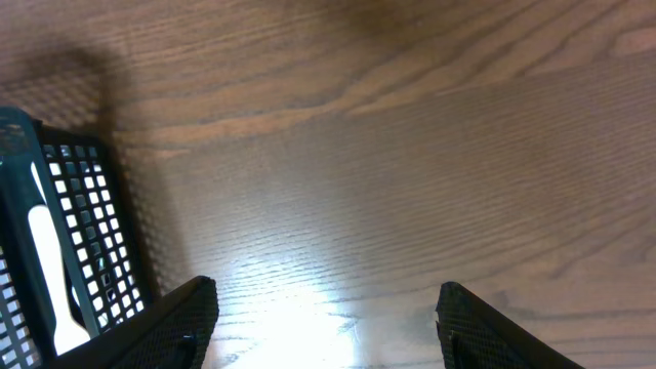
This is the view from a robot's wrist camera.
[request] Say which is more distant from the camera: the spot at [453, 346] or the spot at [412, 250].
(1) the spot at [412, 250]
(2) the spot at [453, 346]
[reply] 1
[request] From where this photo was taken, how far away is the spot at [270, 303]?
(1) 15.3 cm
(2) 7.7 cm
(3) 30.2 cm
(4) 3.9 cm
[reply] 3
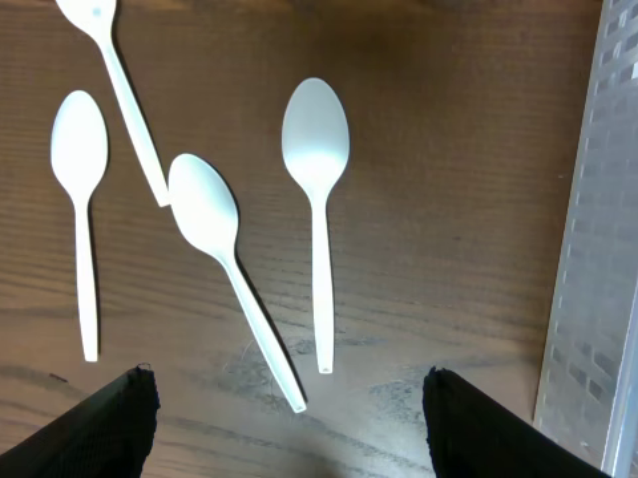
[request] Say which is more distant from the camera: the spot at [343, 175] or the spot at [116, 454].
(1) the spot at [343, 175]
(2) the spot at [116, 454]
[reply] 1
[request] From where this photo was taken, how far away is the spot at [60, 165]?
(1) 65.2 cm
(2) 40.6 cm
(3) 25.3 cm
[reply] 3
